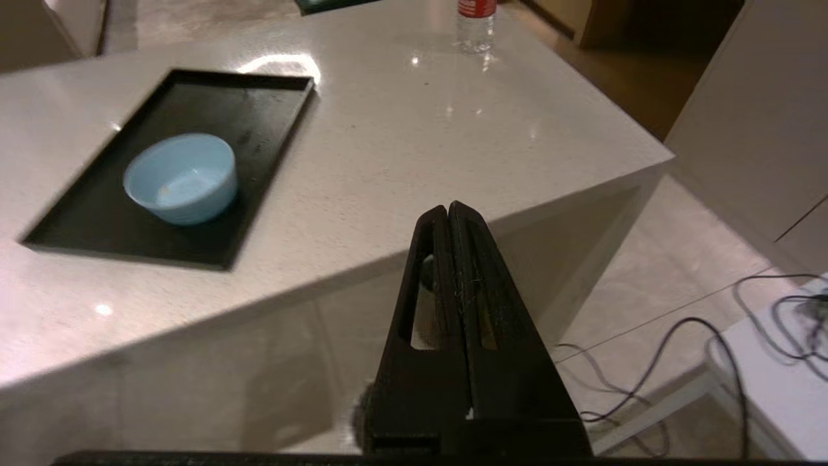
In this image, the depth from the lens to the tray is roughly 60 cm.
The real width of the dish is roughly 13 cm.
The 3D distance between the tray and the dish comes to 14 cm.
